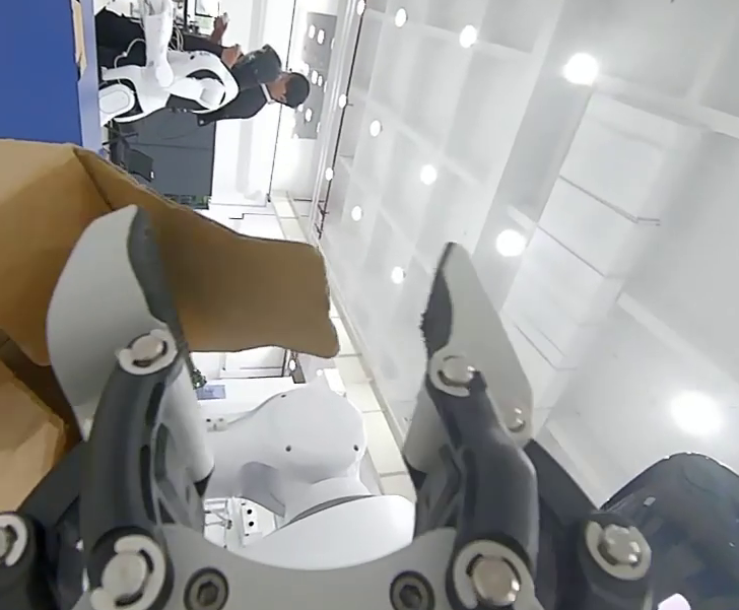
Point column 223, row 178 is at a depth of 715 centimetres.
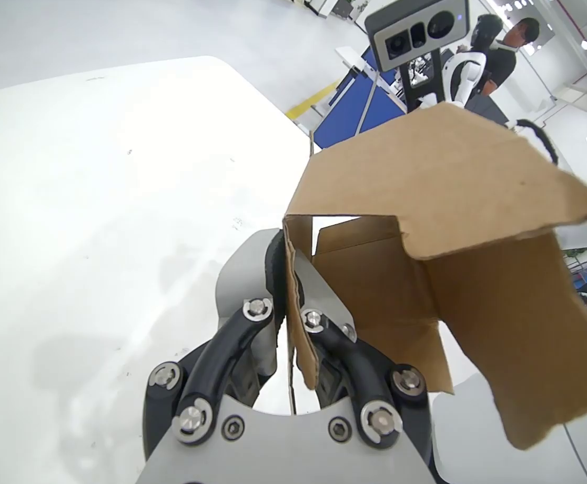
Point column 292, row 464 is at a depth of 5 centimetres.
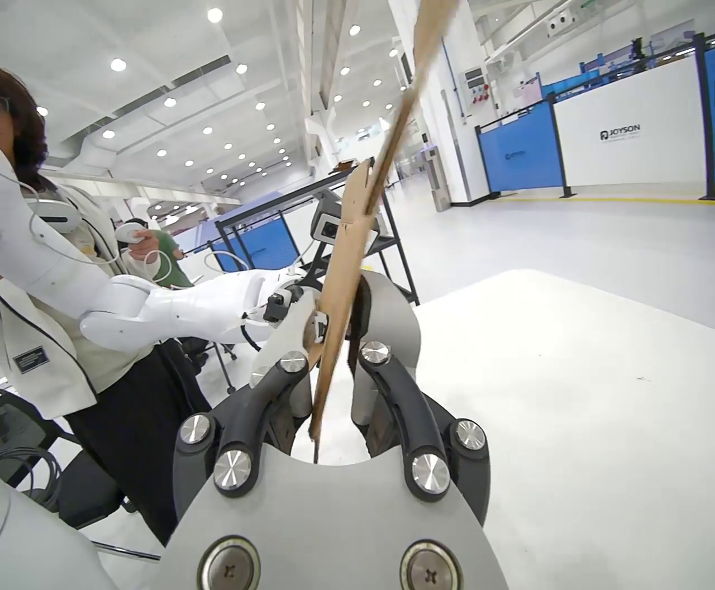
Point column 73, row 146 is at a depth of 388 centimetres.
